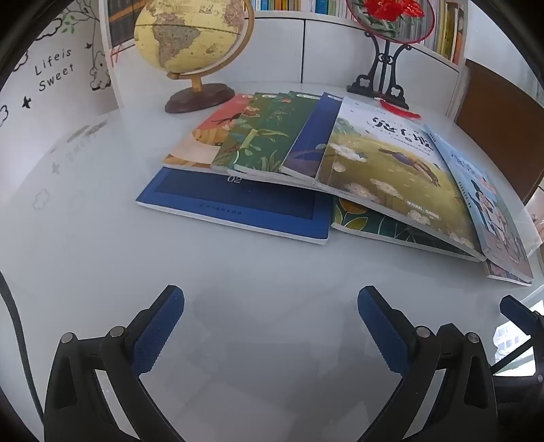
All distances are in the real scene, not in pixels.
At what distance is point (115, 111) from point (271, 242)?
23.42 inches

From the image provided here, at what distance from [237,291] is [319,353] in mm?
61

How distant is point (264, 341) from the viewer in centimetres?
10.4

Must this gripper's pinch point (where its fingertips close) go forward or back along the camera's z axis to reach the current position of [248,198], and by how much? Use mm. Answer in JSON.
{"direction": "forward", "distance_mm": 30}

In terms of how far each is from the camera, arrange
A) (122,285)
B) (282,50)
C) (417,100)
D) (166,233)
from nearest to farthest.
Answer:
(122,285)
(166,233)
(282,50)
(417,100)

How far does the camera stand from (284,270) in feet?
0.428

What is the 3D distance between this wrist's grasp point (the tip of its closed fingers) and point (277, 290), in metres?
0.010

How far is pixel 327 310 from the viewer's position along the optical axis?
114 millimetres

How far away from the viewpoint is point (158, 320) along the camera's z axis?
7.6 cm

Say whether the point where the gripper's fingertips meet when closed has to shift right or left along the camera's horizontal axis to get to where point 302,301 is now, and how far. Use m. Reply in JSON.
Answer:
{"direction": "right", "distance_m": 0.020}

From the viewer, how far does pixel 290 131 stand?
7.37 inches

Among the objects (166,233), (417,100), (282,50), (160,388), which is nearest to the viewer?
(160,388)

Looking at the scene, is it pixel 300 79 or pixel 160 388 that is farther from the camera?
pixel 300 79

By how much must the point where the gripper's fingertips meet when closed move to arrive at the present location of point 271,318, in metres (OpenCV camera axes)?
(0.001, 0.018, -0.018)

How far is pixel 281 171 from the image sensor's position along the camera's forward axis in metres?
0.142

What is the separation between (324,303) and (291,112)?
0.208 metres

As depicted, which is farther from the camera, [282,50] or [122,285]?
[282,50]

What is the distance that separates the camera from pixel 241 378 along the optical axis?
9.1 centimetres

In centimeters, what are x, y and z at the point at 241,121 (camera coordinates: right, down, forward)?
(-3.4, -12.5, 22.5)

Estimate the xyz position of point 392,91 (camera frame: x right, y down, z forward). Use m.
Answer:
(0.292, -0.323, 0.357)

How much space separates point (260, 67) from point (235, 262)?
46.4cm

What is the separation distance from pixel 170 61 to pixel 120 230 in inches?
10.38

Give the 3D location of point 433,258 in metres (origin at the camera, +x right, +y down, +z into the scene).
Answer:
(0.135, 0.026, 0.132)

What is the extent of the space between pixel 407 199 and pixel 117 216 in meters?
0.244

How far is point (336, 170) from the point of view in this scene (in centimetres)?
13.7

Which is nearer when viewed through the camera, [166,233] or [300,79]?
[166,233]

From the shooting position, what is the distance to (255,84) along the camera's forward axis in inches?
15.72
